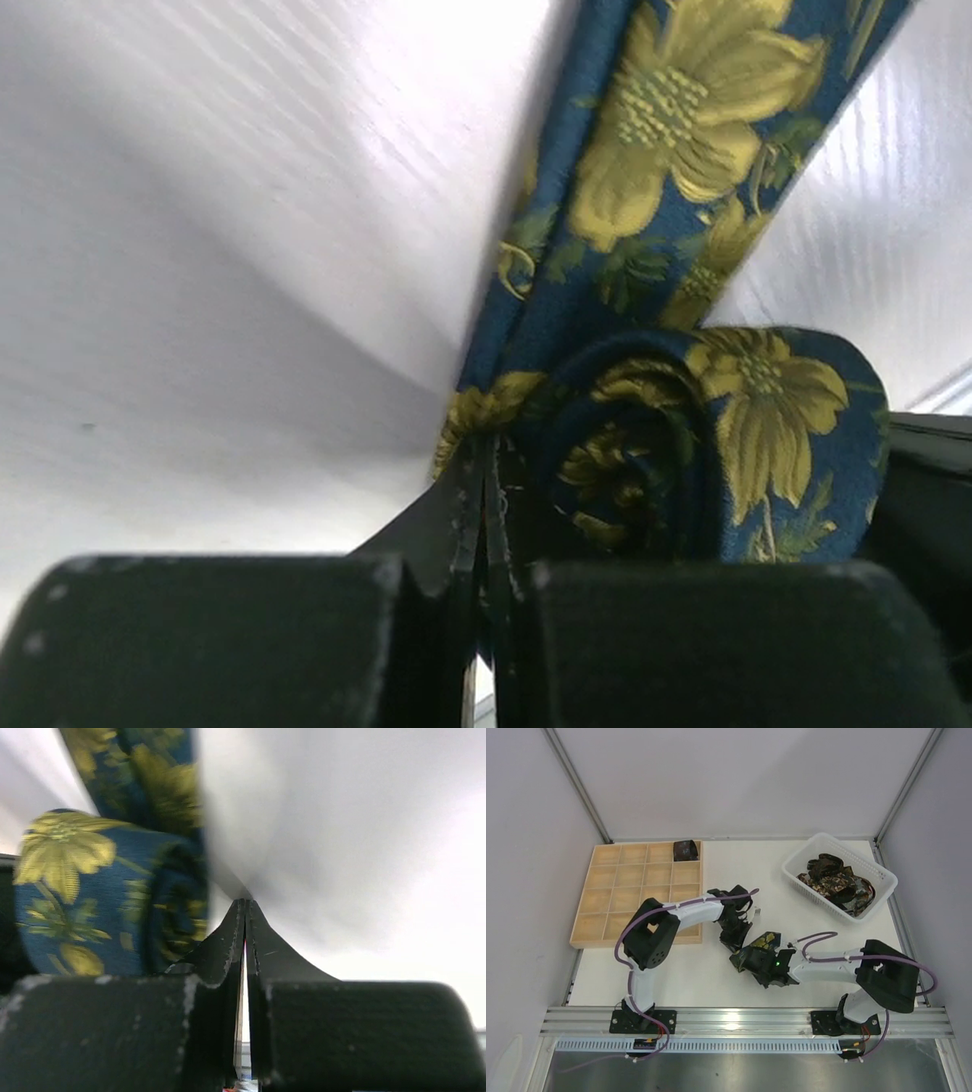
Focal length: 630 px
The z-distance from the camera to point x=426, y=622 is 4 centimeters.
Taking depth into account, the smooth white table at x=212, y=225 and point x=426, y=622 are 7 centimeters apart.
From the viewpoint of this photo, the smooth white table at x=212, y=225 is 10 centimeters away.
